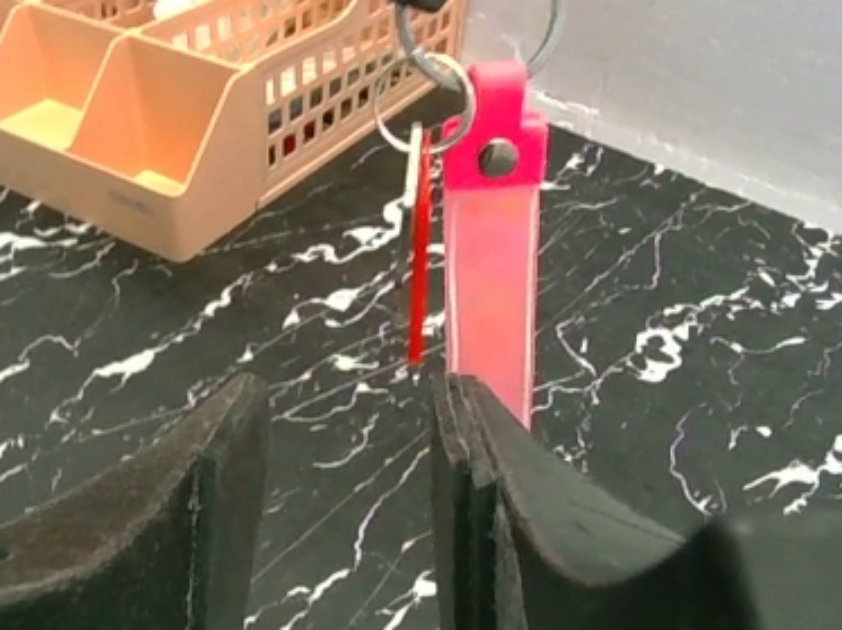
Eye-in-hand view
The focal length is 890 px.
Measured against the claw, the pink tag near (497, 165) lies right.
The forward distance from the fingertips along the tool axis to the pink tag near (497, 165) is 3.7 cm.
